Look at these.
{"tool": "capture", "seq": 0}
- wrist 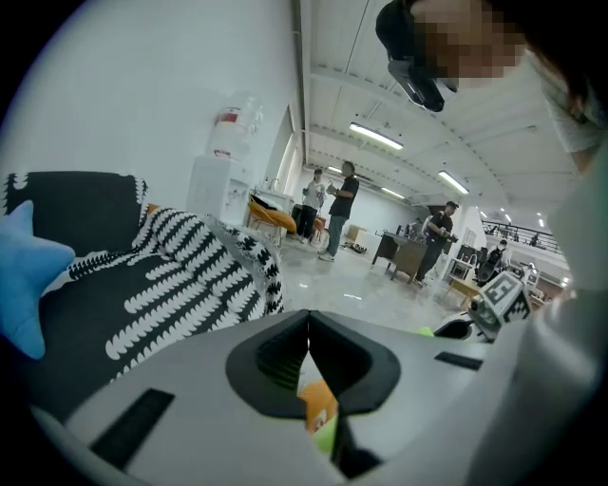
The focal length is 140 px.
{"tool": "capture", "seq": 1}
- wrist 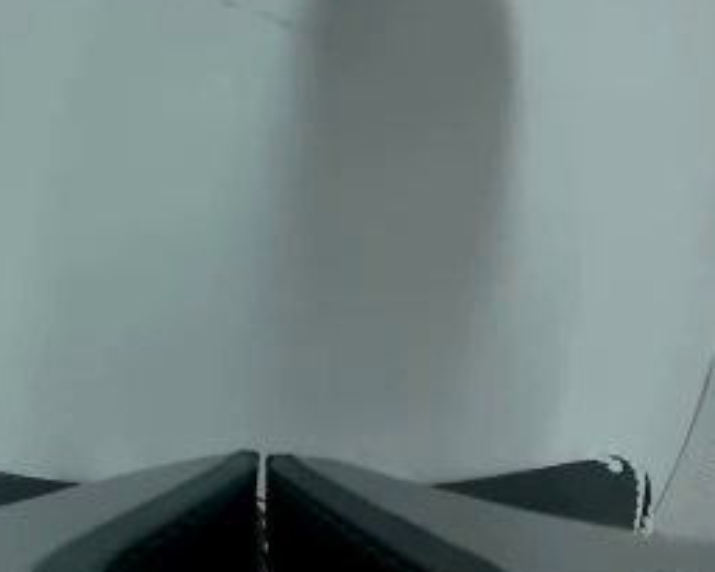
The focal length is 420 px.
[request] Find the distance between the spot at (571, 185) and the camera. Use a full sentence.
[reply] The photo places the spot at (571, 185) at a depth of 0.45m.
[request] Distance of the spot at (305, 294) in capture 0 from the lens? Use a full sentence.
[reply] The camera depth at the spot at (305, 294) in capture 0 is 1.14m.
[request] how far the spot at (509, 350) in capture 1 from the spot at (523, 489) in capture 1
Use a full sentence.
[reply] The direct distance between the spot at (509, 350) in capture 1 and the spot at (523, 489) in capture 1 works out to 0.19m.
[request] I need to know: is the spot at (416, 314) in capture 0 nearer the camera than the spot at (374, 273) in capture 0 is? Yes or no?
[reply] yes
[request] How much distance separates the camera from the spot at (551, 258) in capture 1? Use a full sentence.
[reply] Measured from the camera, the spot at (551, 258) in capture 1 is 0.45m away.
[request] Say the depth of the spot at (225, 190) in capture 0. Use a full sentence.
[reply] The camera depth at the spot at (225, 190) in capture 0 is 0.71m.
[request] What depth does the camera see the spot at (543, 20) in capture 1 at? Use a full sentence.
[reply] The photo places the spot at (543, 20) in capture 1 at a depth of 0.39m.
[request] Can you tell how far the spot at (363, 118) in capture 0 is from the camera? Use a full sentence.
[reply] From where the picture was taken, the spot at (363, 118) in capture 0 is about 2.24m away.
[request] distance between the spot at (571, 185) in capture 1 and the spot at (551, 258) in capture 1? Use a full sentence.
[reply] Going straight from the spot at (571, 185) in capture 1 to the spot at (551, 258) in capture 1 covers 0.08m.
